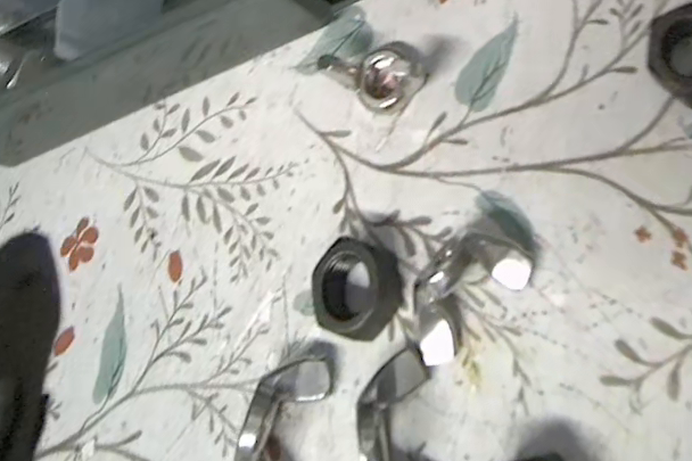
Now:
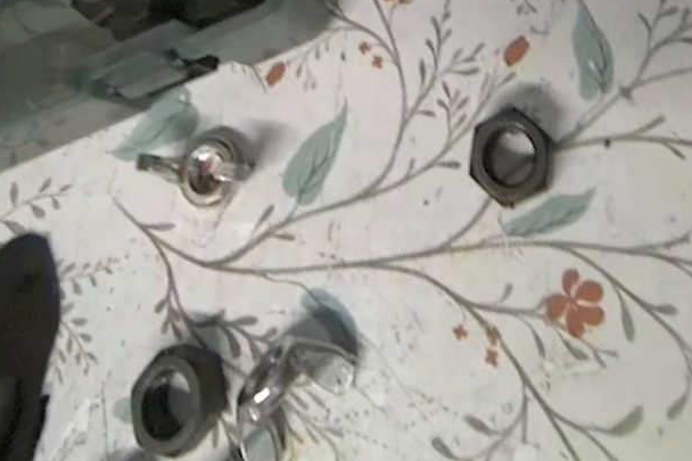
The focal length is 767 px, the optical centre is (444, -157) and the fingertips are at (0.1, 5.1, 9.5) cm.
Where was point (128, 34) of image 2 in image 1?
out of view
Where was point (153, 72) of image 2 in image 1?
out of view
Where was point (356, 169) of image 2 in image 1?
[528, 76]
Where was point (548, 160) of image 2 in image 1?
out of view
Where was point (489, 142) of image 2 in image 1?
[669, 40]
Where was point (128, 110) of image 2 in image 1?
[309, 22]
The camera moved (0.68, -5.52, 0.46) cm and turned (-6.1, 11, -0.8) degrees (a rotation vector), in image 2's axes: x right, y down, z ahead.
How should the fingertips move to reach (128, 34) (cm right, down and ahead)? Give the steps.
In image 1: out of view, so can't triangulate
Depth ~ 26.6 cm
Right of the camera ~ -11.0 cm
Down from the camera ~ 6.2 cm
Offset = (right, down, depth) - fingertips = (-11.0, 6.2, 26.6) - (0.1, 5.1, 9.5) = (-11.1, 1.1, 17.1) cm
If I closed now, would that point be between the fingertips? no
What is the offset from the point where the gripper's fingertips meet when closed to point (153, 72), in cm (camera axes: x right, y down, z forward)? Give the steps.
In image 1: out of view, so can't triangulate
Depth ~ 23.3 cm
Right of the camera ~ -8.8 cm
Down from the camera ~ 6.5 cm
Offset = (right, down, depth) - fingertips = (-8.8, 6.5, 23.3) - (0.1, 5.1, 9.5) = (-8.9, 1.4, 13.8) cm
If I closed now, would that point be between the fingertips? no
